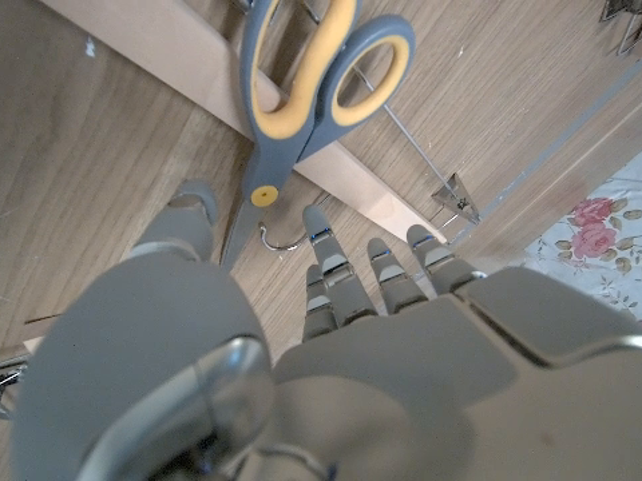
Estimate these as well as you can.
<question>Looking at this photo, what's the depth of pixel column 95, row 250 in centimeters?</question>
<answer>18.0</answer>
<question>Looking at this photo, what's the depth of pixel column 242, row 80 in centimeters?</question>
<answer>12.4</answer>
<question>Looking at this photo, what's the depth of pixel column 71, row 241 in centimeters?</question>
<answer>17.0</answer>
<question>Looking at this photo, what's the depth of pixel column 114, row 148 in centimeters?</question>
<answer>14.9</answer>
